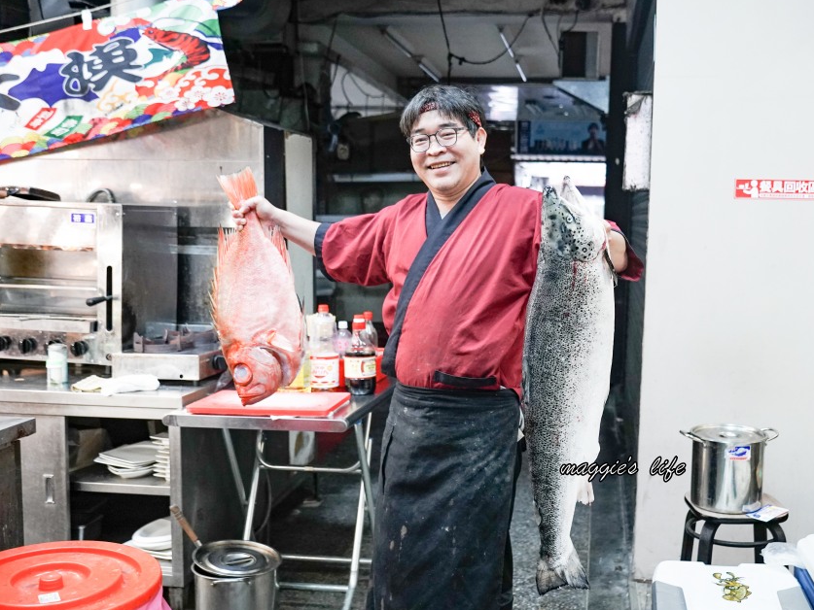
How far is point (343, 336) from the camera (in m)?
4.160
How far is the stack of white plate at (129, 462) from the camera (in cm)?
379.1
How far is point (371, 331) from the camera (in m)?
4.117
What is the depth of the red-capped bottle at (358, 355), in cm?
381.2
